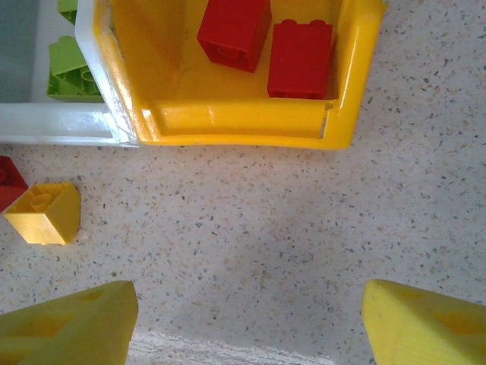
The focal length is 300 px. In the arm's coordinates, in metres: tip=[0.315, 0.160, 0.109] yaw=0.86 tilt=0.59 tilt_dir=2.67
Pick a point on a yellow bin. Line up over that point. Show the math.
Yellow bin: at (243, 122)
Going straight down, the gripper lands at: (272, 256)
Offset right in the picture ≈ -0.011 m
Offset up in the picture ≈ 0.075 m
Picture right, in the arm's axes = (cos(yaw), sin(yaw)) = (cos(0.86), sin(0.86)) = (0.652, 0.758)
Picture up, in the arm's axes = (-sin(yaw), cos(yaw)) = (-0.758, 0.652)
Move = offset right × picture right + offset up × picture up = -0.011 × (0.652, 0.758) + 0.075 × (-0.758, 0.652) = (-0.064, 0.041) m
Goal = tip + move = (0.315, 0.160) + (-0.064, 0.041) = (0.251, 0.201) m
Length of the move = √((-0.064)² + 0.041²) = 0.076 m
Already lined up (within 0.02 m)? 0.076 ≥ 0.02, so no
